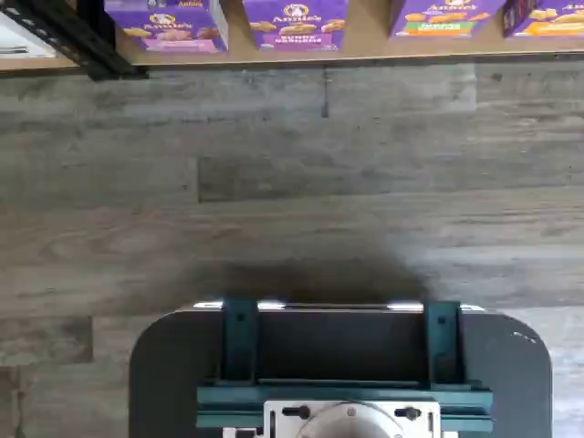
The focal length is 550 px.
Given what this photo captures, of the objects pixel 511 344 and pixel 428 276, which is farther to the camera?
pixel 428 276

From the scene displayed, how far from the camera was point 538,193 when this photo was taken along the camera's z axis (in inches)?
38.66

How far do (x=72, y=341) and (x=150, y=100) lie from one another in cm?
45.5

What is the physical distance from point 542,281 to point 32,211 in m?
0.921

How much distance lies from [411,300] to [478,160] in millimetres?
277

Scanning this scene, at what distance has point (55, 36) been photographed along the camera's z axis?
785mm

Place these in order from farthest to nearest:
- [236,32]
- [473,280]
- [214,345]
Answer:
1. [473,280]
2. [236,32]
3. [214,345]

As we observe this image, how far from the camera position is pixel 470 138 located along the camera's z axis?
0.985 m

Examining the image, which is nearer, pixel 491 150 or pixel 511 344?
pixel 511 344

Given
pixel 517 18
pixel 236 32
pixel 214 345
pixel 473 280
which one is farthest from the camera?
pixel 473 280

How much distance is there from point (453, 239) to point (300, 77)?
15.71 inches

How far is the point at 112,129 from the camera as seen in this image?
1000 millimetres

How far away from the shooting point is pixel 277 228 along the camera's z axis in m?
0.988

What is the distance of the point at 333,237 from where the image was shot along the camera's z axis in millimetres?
985

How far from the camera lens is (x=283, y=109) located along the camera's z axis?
0.992 metres

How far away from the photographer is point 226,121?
99.4cm

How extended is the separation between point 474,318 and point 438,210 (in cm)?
36.0

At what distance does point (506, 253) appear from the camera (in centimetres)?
98.1

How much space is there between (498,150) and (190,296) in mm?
610

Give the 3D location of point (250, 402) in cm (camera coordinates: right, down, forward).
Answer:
(-5.2, 18.2, 57.8)

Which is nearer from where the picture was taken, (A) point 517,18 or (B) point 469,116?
(A) point 517,18

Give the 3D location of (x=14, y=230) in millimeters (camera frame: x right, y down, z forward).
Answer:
(-516, 3, 1001)

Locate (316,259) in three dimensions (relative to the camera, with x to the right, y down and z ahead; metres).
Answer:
(0.029, 0.055, 0.986)
